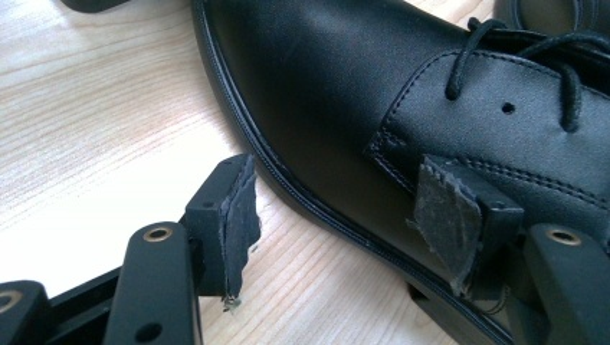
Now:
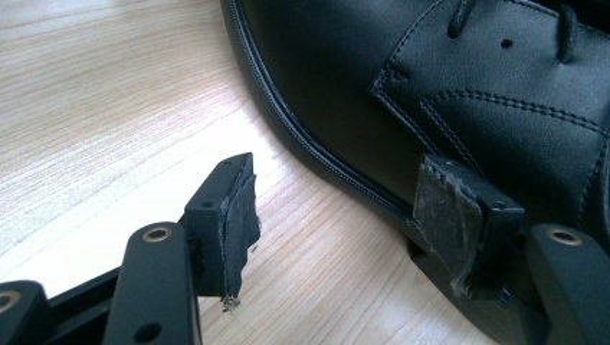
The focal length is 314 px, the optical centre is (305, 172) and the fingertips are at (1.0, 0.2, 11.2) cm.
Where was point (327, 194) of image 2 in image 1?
[322, 242]
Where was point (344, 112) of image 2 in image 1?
[338, 169]
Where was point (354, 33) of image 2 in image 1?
[346, 90]
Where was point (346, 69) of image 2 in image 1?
[338, 127]
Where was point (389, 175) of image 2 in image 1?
[386, 231]
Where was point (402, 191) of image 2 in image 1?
[401, 245]
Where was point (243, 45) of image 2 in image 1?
[226, 93]
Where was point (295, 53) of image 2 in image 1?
[282, 106]
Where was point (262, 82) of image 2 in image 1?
[248, 132]
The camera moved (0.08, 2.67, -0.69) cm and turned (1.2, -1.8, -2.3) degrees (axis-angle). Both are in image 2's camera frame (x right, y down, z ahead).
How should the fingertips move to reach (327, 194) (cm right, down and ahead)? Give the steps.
In image 1: (322, 242)
Lens distortion: small
With the camera's turn undone = (322, 242) rotated by (-1.2, 1.8, 2.3) degrees = (329, 250)
Disparity in y = 250 − 194 = 56 px
Pixels from centre = 250 − 172 = 78 px
Depth = (focal length × move down − pixels from centre × move ahead) ÷ disparity = (314 × 2.67 − 78 × (-0.69)) ÷ 56 = (838.38 − (-53.82)) ÷ 56 = 892.2 ÷ 56 = 15.9 cm
Right of the camera = (x − centre x) × depth ÷ focal length = (327 − 305) × 15.9 ÷ 314 = 1.1 cm
Down from the camera = (y − centre y) × depth ÷ focal length = (194 − 172) × 15.9 ÷ 314 = 1.1 cm
From the fingertips = (right, down, depth) − fingertips = (1.1, 1.1, 15.9) − (1.0, 0.2, 11.2) = (0.1, 0.9, 4.7) cm
Is that point where the fingertips would close? no
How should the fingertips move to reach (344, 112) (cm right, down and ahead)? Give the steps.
In image 1: (338, 169)
Lens distortion: small
With the camera's turn undone = (338, 169) rotated by (-1.2, 1.8, 2.3) degrees = (348, 177)
Disparity in y = 177 − 112 = 65 px
Pixels from centre = 177 − 172 = 5 px
Depth = (focal length × move down − pixels from centre × move ahead) ÷ disparity = (314 × 2.67 − 5 × (-0.69)) ÷ 65 = (838.38 − (-3.45)) ÷ 65 = 841.83 ÷ 65 = 13.0 cm
Right of the camera = (x − centre x) × depth ÷ focal length = (344 − 305) × 13.0 ÷ 314 = 1.6 cm
Down from the camera = (y − centre y) × depth ÷ focal length = (112 − 172) × 13.0 ÷ 314 = -2.5 cm
From the fingertips = (right, down, depth) − fingertips = (1.6, -2.5, 13.0) − (1.0, 0.2, 11.2) = (0.6, -2.7, 1.8) cm
Is that point where the fingertips would close? no
